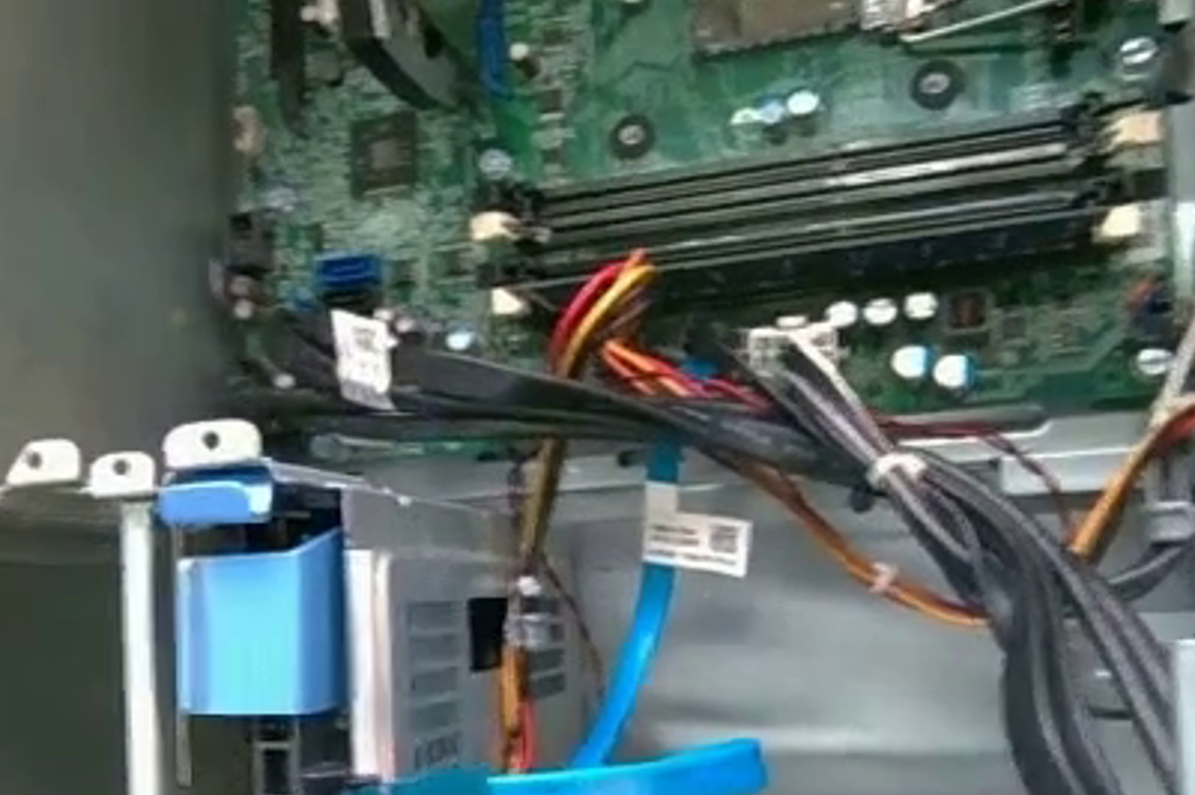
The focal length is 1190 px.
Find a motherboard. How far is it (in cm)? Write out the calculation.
Pixel: (837, 70)
Edges: (237, 121), (1160, 121)
Apparent span = 1160 - 237 = 923 px
Actual span ≈ 24.0 cm
Depth = focal length * actual span / apparent span = 1190 * 24.0 / 923 = 30.9 cm
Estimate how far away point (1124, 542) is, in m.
0.260
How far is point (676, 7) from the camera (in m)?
0.311
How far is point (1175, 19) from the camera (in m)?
0.275
